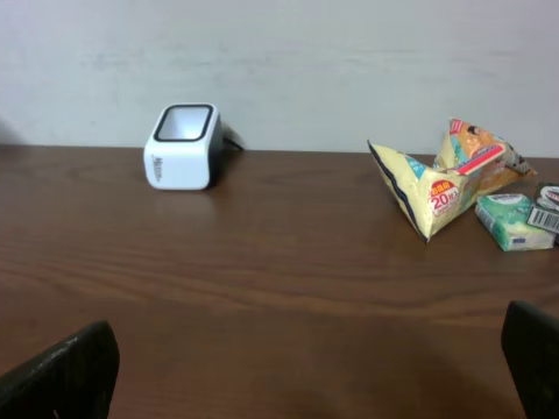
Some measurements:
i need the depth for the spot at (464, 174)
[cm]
40.1 cm from the camera.

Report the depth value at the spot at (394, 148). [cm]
The spot at (394, 148) sits about 57.8 cm away.

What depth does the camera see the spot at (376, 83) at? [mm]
The spot at (376, 83) sits about 533 mm away.

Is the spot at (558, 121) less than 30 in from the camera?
Yes

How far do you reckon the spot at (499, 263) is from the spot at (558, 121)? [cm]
Approximately 29.7 cm.

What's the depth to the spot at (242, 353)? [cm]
About 29.4 cm from the camera.

